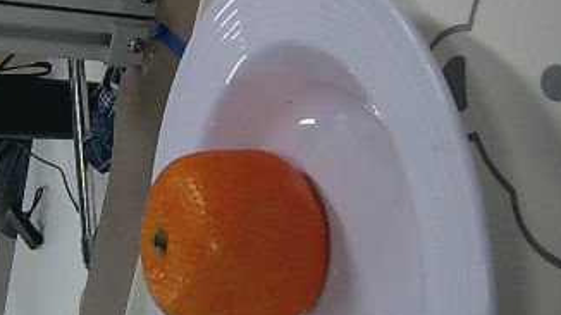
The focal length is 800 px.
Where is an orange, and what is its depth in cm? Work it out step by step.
Location: (234, 228)
Edges: (140, 243), (327, 243)
Size in pixels = 327 - 140 = 187 px
Physical size: about 6.9 cm
Depth = focal length * physical size / size in pixels = 800 * 6.9 / 187 = 29.5 cm
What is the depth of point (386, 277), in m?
0.256
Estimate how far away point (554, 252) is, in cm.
20.0
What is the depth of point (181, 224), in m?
0.277
